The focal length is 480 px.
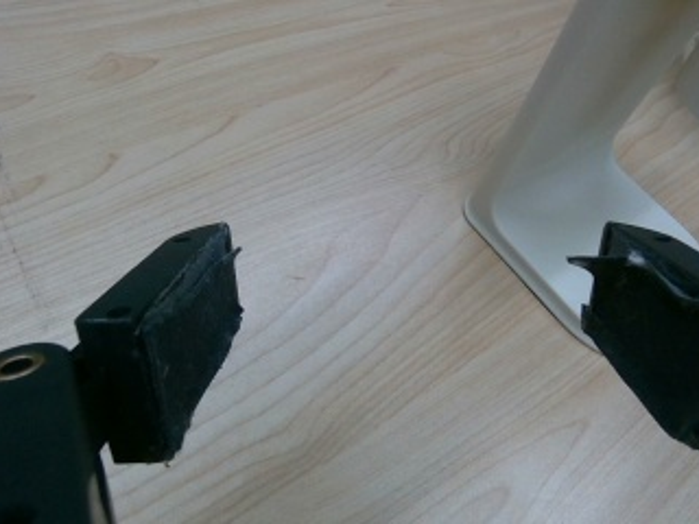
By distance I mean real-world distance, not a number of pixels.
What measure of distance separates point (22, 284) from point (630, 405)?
0.880 feet

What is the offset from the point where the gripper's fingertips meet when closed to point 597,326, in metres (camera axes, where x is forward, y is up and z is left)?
(-0.008, -0.019, -0.042)

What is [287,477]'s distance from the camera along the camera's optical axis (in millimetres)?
177

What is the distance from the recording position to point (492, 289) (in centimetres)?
23.0

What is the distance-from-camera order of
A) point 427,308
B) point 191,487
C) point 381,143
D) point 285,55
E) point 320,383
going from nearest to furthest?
point 191,487 < point 320,383 < point 427,308 < point 381,143 < point 285,55

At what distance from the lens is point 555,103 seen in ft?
0.614

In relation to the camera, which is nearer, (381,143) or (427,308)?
(427,308)

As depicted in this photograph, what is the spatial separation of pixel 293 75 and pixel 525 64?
0.556 feet

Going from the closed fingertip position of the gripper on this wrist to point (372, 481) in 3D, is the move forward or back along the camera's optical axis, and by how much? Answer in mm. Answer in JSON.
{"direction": "forward", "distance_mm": 72}

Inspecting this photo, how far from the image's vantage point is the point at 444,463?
0.185 metres

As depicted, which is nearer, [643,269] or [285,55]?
[643,269]

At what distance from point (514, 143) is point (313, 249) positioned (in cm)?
10.5

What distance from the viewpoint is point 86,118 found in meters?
0.257

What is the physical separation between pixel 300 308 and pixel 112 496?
9.6cm

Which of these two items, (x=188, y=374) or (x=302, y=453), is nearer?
(x=188, y=374)

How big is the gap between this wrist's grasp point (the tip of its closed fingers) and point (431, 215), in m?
0.148

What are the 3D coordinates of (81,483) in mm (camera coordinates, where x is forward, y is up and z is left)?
(52, -24, 28)

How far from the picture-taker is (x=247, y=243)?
22.8cm

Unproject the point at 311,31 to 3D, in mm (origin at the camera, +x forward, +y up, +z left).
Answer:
(322, 156, 25)

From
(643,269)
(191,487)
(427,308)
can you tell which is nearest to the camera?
(643,269)

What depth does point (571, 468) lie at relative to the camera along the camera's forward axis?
18.9 centimetres

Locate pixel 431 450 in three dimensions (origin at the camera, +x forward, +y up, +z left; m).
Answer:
(0.187, -0.075, -0.033)

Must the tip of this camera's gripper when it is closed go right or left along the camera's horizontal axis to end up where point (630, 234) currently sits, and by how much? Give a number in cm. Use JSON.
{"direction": "right", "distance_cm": 4.4}

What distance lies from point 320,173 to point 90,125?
12.1 centimetres

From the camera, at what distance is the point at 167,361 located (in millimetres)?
77

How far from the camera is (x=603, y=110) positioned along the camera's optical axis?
21.4 cm

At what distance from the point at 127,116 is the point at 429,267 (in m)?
0.179
